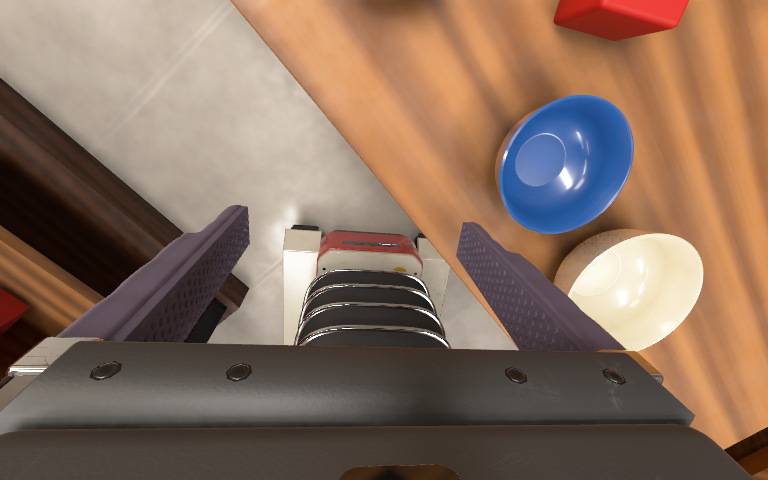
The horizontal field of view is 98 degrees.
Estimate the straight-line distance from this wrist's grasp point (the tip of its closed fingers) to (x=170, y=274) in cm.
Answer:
10.9

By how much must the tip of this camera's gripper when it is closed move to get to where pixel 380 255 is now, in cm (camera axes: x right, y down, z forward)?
(0.6, 4.7, 72.3)

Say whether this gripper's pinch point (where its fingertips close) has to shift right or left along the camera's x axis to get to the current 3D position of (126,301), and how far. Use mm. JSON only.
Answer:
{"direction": "left", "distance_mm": 61}

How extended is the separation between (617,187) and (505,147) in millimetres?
96

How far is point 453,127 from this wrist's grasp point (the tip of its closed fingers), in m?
0.13

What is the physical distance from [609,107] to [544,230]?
9.4 cm

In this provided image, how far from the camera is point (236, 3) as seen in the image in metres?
0.23

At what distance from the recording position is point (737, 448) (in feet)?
5.52

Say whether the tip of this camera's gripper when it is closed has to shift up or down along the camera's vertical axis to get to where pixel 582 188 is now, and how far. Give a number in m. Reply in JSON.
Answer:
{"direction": "up", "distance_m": 0.038}

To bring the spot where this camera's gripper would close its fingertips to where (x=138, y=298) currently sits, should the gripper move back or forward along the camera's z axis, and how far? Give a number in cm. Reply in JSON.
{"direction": "back", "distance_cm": 10.5}

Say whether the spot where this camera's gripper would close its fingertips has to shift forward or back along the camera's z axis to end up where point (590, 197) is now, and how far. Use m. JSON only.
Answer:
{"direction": "forward", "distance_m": 0.064}

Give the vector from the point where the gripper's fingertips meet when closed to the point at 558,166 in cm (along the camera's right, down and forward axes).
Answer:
(16.1, -5.7, 7.5)

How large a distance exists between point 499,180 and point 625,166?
9.6cm

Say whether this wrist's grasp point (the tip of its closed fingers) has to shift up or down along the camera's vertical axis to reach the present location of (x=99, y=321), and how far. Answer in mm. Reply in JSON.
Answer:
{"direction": "down", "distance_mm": 27}

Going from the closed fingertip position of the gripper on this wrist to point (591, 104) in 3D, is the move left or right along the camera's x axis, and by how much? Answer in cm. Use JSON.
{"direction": "right", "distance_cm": 16.0}

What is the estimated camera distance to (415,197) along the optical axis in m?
0.29

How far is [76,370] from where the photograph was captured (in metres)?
0.06

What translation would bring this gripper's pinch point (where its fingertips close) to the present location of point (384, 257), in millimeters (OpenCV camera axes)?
(17, 53, 726)

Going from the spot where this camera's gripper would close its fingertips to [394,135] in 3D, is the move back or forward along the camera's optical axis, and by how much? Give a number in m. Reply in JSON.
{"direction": "forward", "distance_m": 0.060}

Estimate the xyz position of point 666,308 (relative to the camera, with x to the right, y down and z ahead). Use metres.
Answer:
(0.257, 0.062, 0.308)
